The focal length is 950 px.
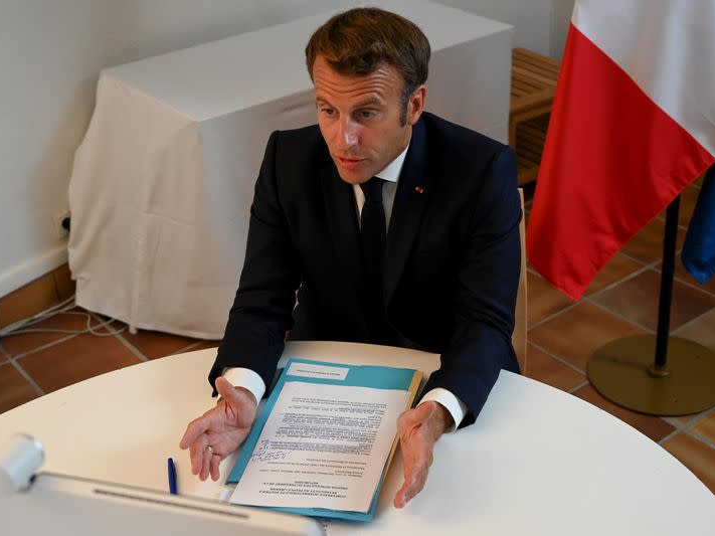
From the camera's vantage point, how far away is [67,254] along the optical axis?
3104 millimetres

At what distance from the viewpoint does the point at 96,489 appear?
73 centimetres

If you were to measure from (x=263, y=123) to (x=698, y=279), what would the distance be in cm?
123

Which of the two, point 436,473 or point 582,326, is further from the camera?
point 582,326

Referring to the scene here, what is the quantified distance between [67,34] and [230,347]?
172 cm

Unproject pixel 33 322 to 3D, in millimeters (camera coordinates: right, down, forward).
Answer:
(-1031, 173, 3044)

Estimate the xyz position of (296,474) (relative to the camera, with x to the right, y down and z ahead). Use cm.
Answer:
(-8, 27, 125)

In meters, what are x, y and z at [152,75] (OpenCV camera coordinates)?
(-0.61, -0.57, 2.84)

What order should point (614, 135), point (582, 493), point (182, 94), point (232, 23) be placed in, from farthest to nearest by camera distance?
point (232, 23) > point (182, 94) > point (614, 135) > point (582, 493)

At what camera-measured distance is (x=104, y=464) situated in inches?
51.0

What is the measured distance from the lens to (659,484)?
121 cm

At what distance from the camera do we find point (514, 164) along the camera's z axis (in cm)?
165

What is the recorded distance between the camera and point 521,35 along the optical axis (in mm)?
4155

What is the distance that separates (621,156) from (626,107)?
0.39ft

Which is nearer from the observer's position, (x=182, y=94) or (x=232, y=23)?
(x=182, y=94)

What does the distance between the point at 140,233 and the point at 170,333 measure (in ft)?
1.13

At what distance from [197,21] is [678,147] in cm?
168

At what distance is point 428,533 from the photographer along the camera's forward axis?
1.15 metres

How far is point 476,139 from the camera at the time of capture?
1.65m

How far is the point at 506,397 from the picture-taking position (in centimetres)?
140

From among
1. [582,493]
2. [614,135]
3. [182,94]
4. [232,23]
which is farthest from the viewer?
[232,23]

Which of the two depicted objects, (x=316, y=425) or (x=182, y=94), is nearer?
(x=316, y=425)

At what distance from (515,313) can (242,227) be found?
1.18 meters
